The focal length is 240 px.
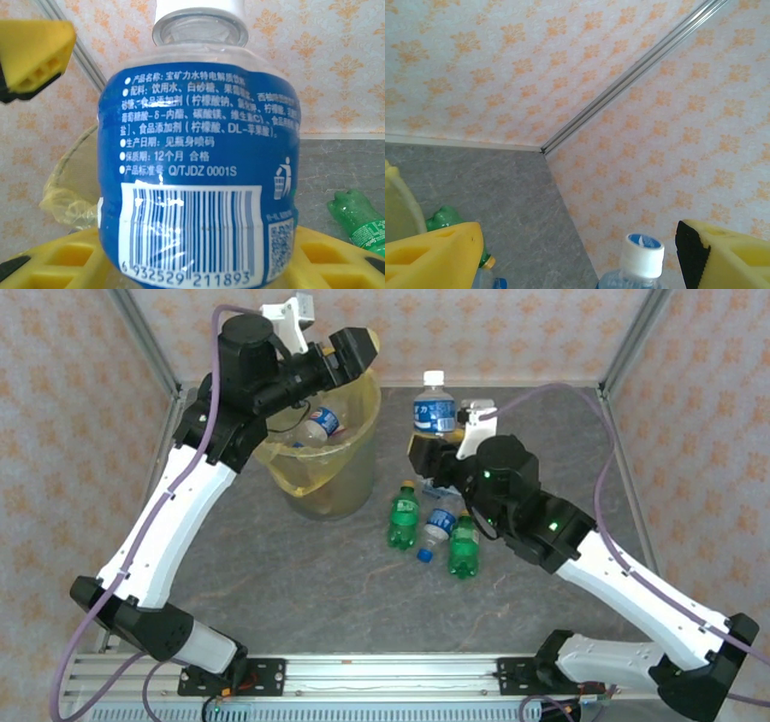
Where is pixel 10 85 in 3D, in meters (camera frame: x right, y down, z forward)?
(-0.131, -0.040, 0.165)

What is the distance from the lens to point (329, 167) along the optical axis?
510 mm

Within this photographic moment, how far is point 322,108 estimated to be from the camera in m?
0.569

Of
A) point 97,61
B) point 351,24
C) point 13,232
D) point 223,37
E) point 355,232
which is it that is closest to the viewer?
point 223,37

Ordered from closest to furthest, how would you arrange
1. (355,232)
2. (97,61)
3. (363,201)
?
(355,232)
(363,201)
(97,61)

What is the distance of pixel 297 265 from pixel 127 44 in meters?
0.722

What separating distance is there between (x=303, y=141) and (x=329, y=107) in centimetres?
9.8

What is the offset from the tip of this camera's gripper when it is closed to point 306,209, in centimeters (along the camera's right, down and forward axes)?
(21.9, 9.6, 36.7)

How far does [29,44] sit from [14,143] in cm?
56.6

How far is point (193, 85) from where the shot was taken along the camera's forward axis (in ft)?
0.179

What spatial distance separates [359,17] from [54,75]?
1.646 ft

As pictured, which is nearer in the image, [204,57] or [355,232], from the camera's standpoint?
[204,57]

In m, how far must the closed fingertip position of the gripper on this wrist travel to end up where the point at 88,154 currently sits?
0.354

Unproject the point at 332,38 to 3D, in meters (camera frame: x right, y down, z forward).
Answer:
(0.272, -0.206, 0.461)

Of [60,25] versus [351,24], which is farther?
[351,24]

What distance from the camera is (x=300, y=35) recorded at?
47.9 cm

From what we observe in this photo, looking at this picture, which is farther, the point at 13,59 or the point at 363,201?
the point at 363,201

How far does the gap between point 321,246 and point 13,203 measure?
756 mm

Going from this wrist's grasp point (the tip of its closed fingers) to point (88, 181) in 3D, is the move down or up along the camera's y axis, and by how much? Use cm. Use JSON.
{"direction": "down", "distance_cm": 2.9}

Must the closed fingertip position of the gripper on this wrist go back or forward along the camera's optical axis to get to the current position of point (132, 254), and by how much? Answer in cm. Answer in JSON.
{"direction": "back", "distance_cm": 4.0}

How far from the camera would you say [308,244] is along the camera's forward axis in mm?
71

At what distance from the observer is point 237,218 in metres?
0.051

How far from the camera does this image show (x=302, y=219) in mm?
448

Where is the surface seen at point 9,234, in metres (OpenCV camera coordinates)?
(-0.480, 0.237, 0.605)

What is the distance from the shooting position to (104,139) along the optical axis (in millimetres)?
62

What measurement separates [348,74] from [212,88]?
560 mm

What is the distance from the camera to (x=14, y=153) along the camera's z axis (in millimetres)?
610
